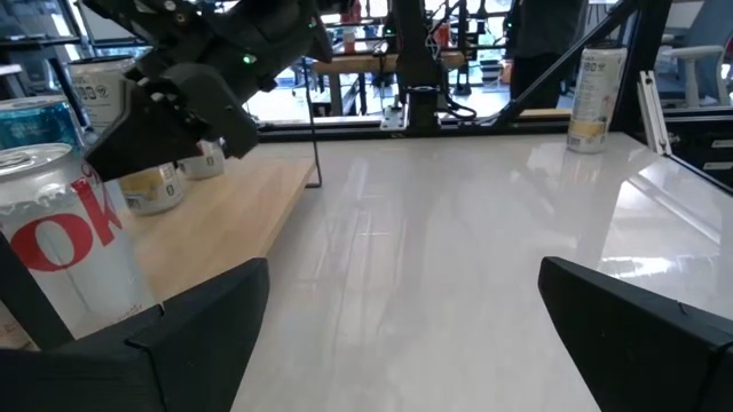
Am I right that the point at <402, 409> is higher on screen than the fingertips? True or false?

False

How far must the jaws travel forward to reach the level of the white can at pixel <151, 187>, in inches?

Approx. 11.0 in

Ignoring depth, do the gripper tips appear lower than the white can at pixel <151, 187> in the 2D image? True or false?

True

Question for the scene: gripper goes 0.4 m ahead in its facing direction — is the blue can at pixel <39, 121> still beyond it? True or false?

False

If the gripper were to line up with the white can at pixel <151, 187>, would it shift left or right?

Left

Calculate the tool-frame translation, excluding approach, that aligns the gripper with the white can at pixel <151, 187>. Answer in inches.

Left: 9.6 in, down: 2.2 in

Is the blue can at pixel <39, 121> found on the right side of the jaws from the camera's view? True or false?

False

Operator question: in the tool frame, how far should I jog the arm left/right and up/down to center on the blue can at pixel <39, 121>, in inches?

Left: 10.1 in, up: 0.9 in

